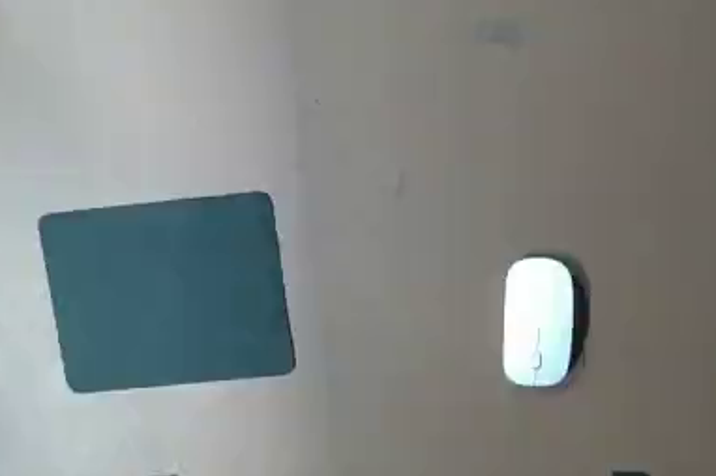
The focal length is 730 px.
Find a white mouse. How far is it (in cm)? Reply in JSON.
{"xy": [538, 302], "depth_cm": 60.7}
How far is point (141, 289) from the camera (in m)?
0.63
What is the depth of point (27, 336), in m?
0.64
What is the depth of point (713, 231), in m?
0.61
